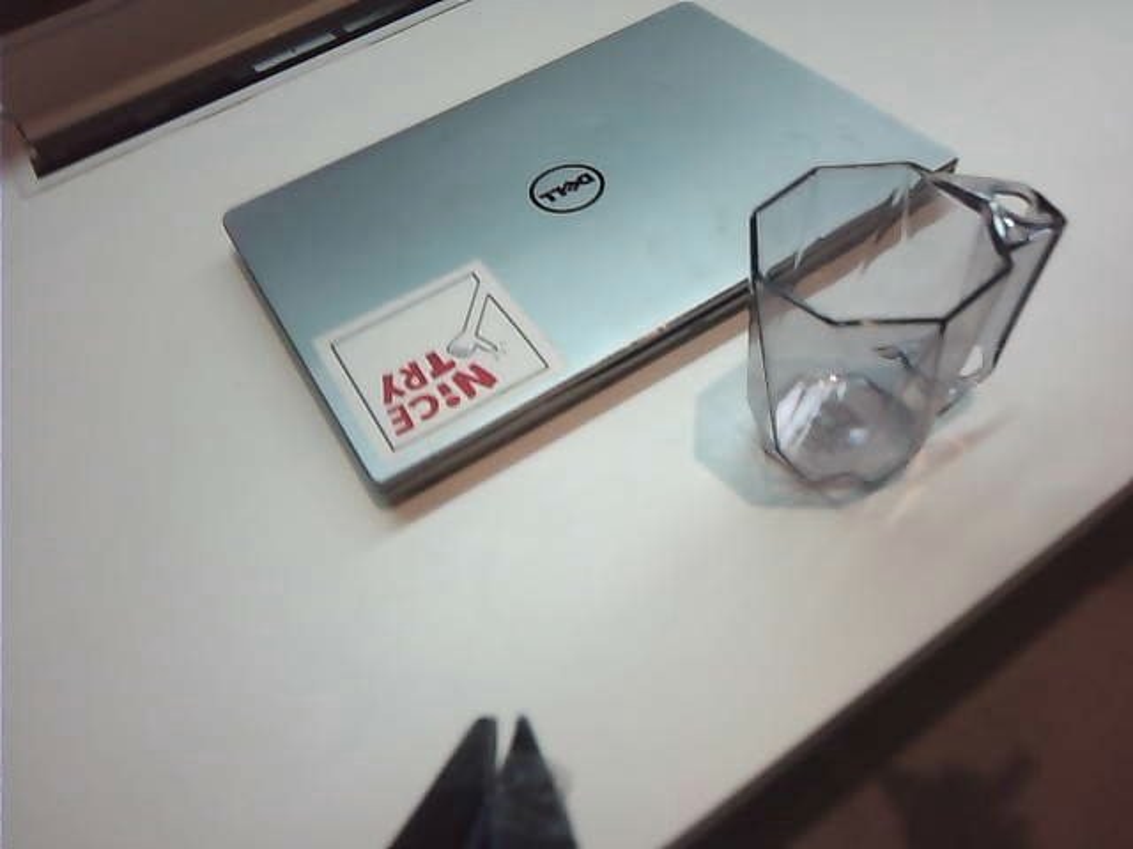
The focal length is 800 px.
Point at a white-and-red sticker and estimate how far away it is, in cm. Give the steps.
Pixel: (450, 345)
Opposite edges: (356, 396), (519, 308)
Size in the image = √((519 − 356)² + (396 − 308)²) = 185 px
Physical size ≈ 8.5 cm
Depth = focal length × physical size ÷ size in the image = 800 × 8.5 ÷ 185 = 36.8 cm
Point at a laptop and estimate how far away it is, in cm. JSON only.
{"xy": [482, 266], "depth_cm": 39.6}
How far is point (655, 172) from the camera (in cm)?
42.3
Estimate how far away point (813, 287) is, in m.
0.315
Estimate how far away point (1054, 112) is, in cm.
44.0
